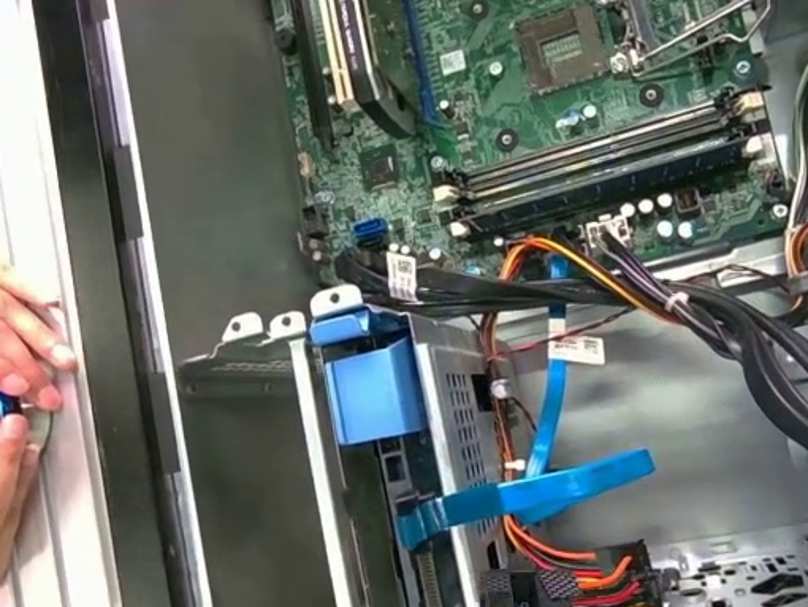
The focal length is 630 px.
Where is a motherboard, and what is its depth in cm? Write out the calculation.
Pixel: (479, 110)
Edge pixels: (293, 125), (763, 102)
Span in pixels = √((763 − 293)² + (125 − 102)²) = 471 px
Real span ≈ 25.2 cm
Distance = focal length × real span / span in pixels = 630 × 25.2 / 471 = 33.7 cm
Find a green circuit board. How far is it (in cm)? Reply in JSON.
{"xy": [517, 67], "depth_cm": 33.2}
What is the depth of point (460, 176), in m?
0.32
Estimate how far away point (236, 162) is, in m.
0.30
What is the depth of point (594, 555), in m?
0.19
